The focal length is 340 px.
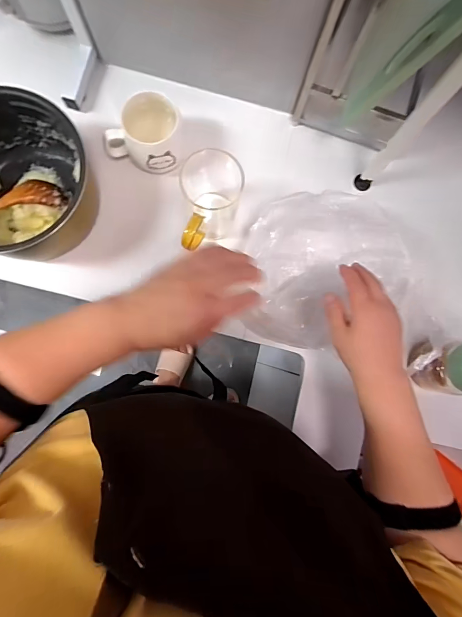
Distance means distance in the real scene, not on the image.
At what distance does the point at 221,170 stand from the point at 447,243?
375 millimetres

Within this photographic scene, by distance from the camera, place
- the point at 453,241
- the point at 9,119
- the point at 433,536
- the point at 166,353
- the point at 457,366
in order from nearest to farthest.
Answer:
the point at 433,536 < the point at 457,366 < the point at 9,119 < the point at 453,241 < the point at 166,353

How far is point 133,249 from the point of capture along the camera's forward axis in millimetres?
541

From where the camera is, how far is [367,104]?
0.426m

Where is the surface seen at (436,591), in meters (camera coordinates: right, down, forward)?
(0.170, 0.234, 0.278)

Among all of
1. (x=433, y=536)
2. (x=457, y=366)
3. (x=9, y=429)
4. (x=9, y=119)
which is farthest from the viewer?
(x=9, y=119)

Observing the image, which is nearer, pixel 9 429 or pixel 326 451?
pixel 9 429

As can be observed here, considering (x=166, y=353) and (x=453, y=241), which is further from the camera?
(x=166, y=353)

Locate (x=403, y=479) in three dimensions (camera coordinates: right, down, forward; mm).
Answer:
(177, 176, 348)

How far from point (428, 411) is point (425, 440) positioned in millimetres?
409

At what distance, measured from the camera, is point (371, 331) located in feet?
1.208

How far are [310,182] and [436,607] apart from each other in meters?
0.528

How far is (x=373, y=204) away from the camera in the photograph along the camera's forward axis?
0.480m

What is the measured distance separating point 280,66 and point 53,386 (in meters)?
0.502

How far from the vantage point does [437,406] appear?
69.6 cm

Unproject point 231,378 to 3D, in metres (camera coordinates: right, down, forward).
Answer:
(0.002, 0.260, 1.271)

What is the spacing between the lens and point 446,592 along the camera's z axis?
0.278 metres

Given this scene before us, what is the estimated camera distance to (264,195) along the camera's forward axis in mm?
556

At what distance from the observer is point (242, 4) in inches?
16.76

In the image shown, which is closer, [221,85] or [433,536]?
[433,536]

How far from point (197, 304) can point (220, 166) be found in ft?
0.977

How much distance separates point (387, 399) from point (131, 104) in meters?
0.486

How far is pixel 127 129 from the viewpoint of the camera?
1.592 feet
